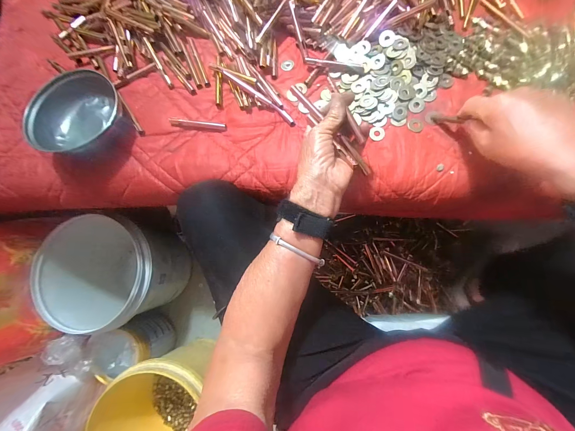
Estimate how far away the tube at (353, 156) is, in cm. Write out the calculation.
Edges: (337, 133), (369, 174)
Physical size ≈ 6.6 cm
Size in pixels = √((369 - 337)² + (174 - 133)²) = 52 px
Focal length ≈ 260 px
Distance = focal length · physical size / size in pixels = 260 · 6.6 / 52 = 33.0 cm
